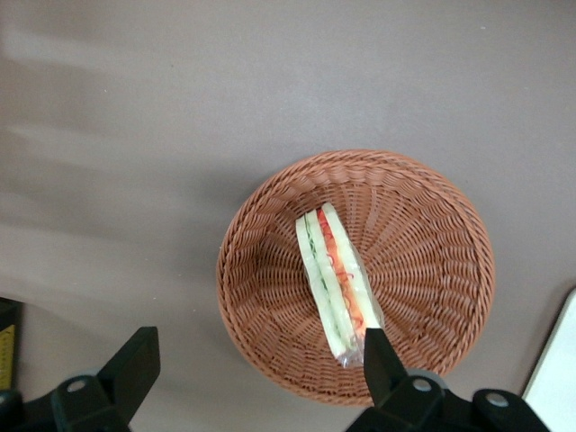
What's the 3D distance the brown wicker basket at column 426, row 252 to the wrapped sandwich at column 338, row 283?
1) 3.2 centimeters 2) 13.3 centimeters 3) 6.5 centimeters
2
